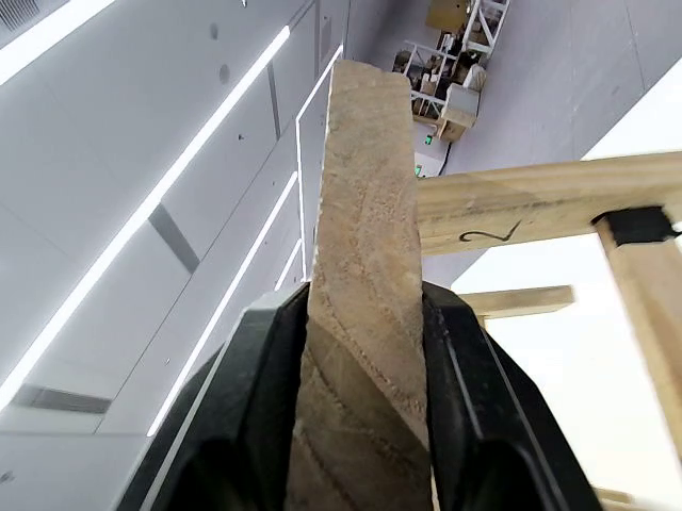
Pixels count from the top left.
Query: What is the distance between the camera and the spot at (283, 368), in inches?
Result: Roughly 3 in from the viewpoint.
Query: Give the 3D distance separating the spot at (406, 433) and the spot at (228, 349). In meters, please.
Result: I get 0.04 m.
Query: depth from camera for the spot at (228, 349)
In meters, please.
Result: About 0.06 m.
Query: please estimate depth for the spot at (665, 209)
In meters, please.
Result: Looks like 0.14 m.
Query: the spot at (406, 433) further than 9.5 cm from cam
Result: No.
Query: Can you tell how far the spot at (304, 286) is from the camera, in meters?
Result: 0.09 m or so.
